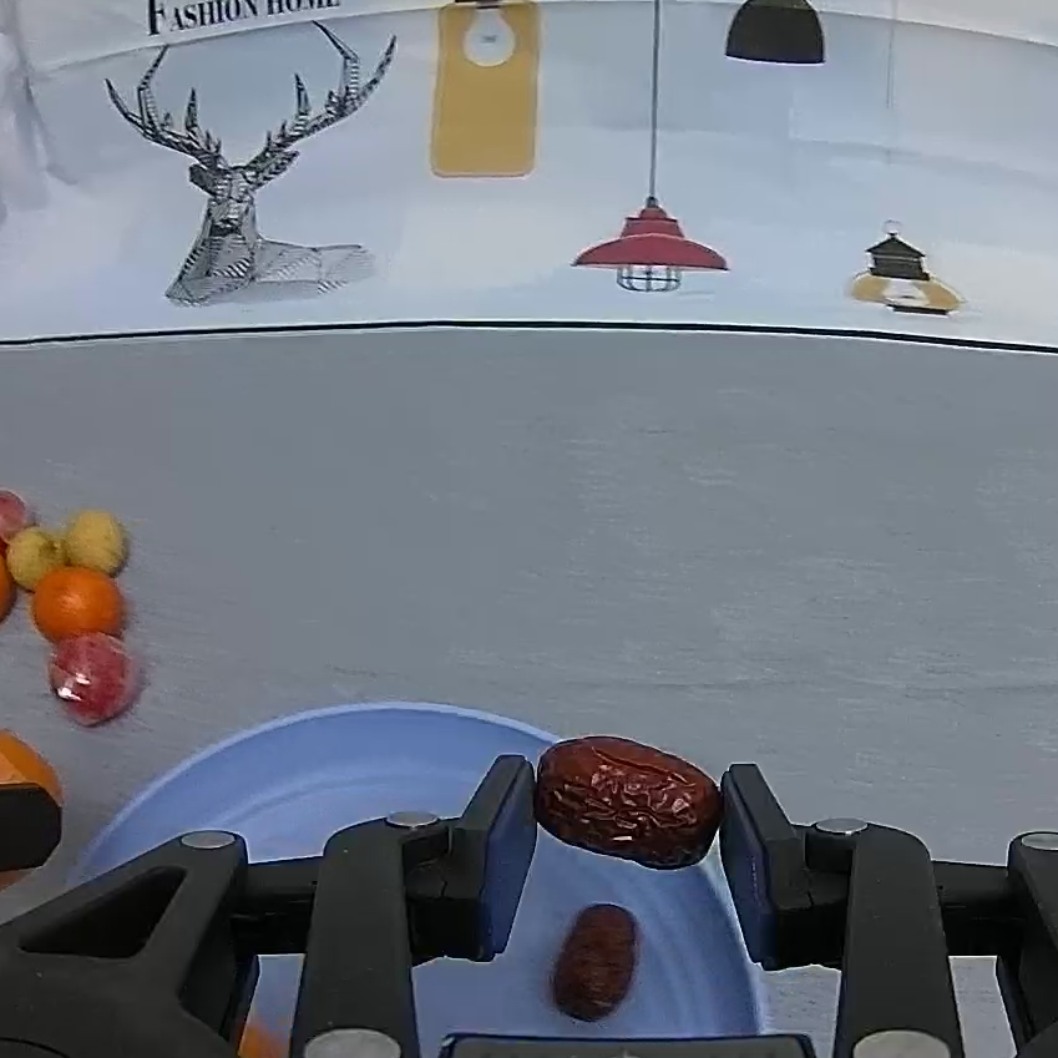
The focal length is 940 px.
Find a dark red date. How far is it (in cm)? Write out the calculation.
Position in the image: (612, 795)
Endpoints: (612, 855), (642, 744)
Size in pixels = √((642 - 612)² + (855 - 744)²) = 115 px
True size ≈ 1.9 cm
Distance from the camera = focal length · true size / size in pixels = 940 · 1.9 / 115 = 15.5 cm
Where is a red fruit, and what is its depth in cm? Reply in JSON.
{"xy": [92, 672], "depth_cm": 27.9}
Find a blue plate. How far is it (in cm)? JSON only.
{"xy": [300, 778], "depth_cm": 26.5}
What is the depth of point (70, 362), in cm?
43.2
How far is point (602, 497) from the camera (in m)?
0.36
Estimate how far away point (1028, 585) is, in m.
0.33
